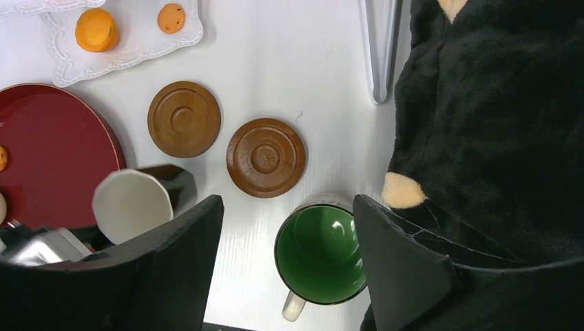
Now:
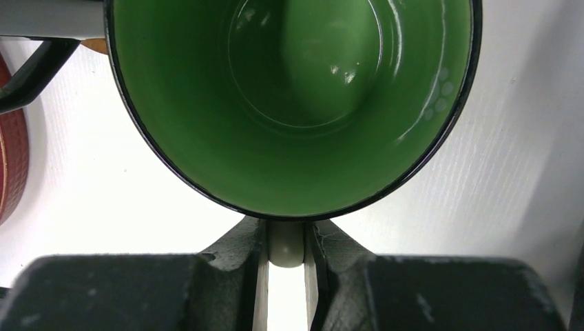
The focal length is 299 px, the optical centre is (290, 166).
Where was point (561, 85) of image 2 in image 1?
[386, 161]
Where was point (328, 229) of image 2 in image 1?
on the gripper
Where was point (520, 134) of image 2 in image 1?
[375, 186]
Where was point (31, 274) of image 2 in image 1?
on the gripper
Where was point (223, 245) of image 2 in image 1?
on the gripper
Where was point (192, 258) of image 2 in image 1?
on the gripper
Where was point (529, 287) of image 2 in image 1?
on the gripper
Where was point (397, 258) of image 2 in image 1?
on the gripper
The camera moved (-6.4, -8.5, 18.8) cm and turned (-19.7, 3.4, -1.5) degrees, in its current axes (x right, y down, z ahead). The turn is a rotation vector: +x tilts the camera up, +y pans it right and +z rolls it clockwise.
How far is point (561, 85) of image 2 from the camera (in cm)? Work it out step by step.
Match in image 1: (386, 161)
Lens distortion: small
With the camera's turn undone = (386, 161) rotated by (19.7, -3.4, 1.5) degrees = (374, 57)
Parallax in x = 374 - 561 = -187 px
Pixels from centre = 374 - 290 = 84 px
Depth = (focal length · move right - pixels from centre · move ahead) / parallax = (299 · (-6.4) - 84 · 18.8) / (-187) = (-1913.6 - 1579.2) / (-187) = -3492.8 / (-187) = 18.7 cm
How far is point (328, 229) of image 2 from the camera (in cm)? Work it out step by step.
Match in image 1: it moves with the camera, so can't triangulate
Depth ≈ 9.7 cm
